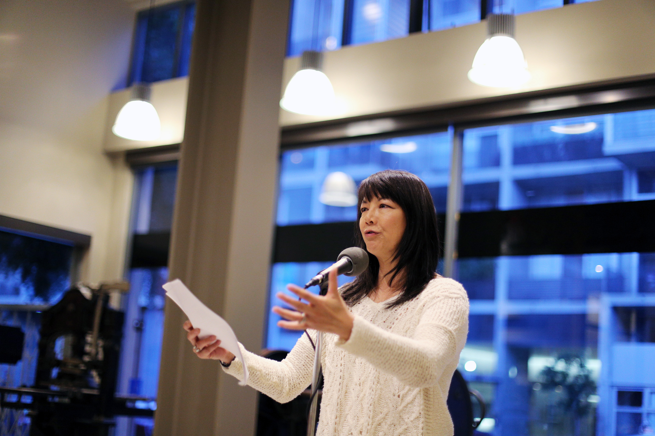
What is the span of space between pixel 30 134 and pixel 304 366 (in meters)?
2.90

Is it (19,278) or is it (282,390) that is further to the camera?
(19,278)

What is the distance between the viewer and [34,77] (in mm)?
3688

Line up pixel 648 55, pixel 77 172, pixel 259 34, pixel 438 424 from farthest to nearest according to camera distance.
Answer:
pixel 77 172, pixel 648 55, pixel 259 34, pixel 438 424

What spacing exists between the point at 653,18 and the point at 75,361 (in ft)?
13.5

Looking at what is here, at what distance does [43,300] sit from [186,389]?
1.96 m

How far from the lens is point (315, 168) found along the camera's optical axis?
16.3ft

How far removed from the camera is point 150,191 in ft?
18.6

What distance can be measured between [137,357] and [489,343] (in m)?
3.21

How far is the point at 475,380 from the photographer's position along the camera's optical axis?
3912 mm

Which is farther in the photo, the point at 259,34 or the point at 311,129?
the point at 311,129

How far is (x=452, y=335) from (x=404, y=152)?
333 cm

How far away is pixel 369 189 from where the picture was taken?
1.72m

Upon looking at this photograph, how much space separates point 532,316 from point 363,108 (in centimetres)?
196

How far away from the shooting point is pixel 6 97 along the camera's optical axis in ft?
11.5

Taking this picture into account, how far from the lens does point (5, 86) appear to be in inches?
137

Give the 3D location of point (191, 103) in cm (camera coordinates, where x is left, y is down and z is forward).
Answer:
(68, -57, 283)

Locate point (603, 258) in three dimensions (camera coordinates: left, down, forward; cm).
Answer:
(-176, 26, 362)

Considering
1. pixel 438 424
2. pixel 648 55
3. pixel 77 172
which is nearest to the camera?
pixel 438 424

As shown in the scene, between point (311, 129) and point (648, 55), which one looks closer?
point (648, 55)

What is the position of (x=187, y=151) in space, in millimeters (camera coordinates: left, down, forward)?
(687, -328, 2789)

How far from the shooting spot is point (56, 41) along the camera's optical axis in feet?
12.5

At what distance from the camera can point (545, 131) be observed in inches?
156
